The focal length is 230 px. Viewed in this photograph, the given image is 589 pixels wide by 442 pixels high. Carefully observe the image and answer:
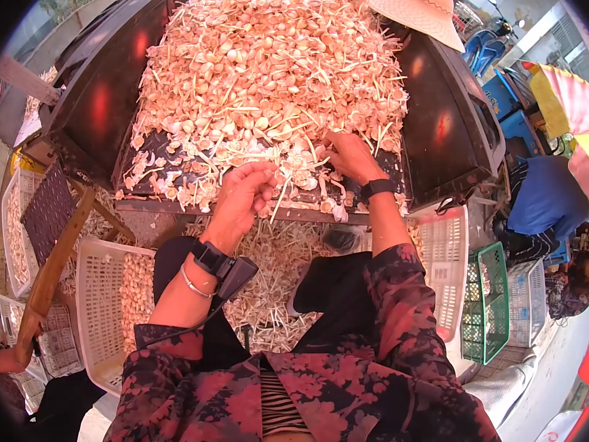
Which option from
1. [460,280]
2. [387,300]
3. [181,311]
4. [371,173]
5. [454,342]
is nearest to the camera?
[181,311]

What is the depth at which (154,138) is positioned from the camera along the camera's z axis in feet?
1.249

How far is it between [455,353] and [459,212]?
0.720 metres

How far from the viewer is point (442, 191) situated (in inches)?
13.72

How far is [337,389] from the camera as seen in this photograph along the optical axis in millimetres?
201

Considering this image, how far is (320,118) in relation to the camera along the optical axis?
0.430 metres

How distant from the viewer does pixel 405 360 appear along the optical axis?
209 mm

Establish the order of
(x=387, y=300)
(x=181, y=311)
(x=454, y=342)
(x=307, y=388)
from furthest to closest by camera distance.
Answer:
(x=454, y=342) → (x=387, y=300) → (x=181, y=311) → (x=307, y=388)

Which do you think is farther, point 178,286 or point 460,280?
point 460,280

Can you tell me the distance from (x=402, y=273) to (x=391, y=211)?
9.9 centimetres

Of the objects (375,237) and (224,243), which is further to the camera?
(375,237)

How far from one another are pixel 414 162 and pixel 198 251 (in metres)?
0.448

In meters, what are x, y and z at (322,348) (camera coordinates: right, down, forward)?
(0.048, 0.222, 0.350)

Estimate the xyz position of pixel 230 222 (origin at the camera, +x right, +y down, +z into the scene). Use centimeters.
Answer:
(-8.6, 0.1, 29.9)

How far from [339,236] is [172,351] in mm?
531

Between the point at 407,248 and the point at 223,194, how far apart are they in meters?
0.282

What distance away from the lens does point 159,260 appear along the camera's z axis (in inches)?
12.70

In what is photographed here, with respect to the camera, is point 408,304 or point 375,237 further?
point 375,237

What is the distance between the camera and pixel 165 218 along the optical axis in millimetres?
554

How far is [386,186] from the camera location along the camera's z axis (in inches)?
13.68

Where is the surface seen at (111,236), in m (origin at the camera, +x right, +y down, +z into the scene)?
(-0.613, 0.047, 0.577)

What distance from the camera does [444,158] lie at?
333 millimetres

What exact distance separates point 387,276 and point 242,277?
0.206 metres
